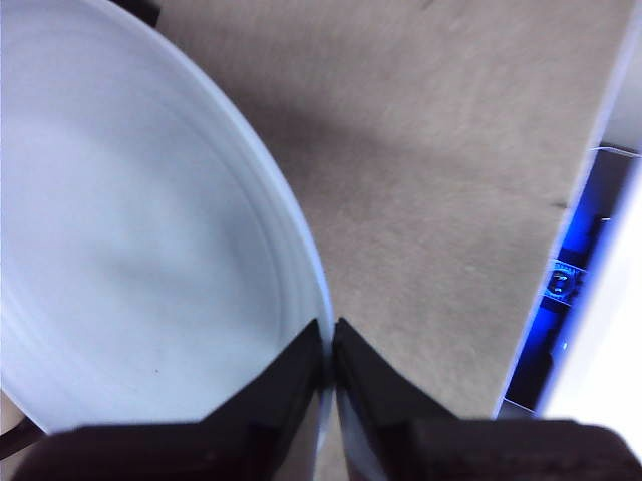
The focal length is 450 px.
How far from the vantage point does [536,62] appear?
297 mm

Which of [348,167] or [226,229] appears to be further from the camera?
[348,167]

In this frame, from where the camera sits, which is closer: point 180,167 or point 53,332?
point 180,167

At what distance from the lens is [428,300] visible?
32.0 cm

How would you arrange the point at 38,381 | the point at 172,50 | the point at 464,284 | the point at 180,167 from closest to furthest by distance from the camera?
the point at 172,50, the point at 180,167, the point at 38,381, the point at 464,284

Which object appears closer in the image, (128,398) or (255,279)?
(255,279)

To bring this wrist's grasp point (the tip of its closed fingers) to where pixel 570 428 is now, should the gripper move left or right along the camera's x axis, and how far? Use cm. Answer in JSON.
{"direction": "right", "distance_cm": 2.9}

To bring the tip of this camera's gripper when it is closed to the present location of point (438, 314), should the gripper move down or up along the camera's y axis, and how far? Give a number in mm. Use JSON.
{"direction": "down", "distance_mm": 21}

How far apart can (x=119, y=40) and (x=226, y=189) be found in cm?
5.0

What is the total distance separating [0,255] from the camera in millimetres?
179

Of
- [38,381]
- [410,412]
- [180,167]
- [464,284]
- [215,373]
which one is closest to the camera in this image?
[410,412]

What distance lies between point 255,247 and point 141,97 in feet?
0.18

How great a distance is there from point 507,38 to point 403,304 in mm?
191

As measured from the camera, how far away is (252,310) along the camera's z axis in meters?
0.15

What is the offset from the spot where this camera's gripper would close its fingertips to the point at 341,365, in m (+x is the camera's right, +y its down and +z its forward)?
(0.002, -0.001, -0.019)

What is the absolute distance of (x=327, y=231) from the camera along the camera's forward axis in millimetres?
338

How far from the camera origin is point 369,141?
32.8 cm

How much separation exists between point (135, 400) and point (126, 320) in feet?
0.11

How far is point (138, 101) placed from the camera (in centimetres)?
13.7

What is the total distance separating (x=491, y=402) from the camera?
0.31 metres

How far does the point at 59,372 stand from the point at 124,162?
10.0 cm

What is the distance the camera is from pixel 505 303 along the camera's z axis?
307 millimetres

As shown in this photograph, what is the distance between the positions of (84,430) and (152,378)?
0.433 feet

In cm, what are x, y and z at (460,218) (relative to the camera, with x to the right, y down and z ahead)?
(9.1, -1.5, 31.2)

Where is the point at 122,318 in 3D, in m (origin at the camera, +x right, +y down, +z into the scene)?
(-0.080, 0.030, 0.178)

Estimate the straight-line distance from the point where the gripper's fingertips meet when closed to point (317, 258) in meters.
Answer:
0.03

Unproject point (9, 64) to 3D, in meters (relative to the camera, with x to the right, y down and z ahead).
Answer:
(-0.100, -0.056, 0.143)
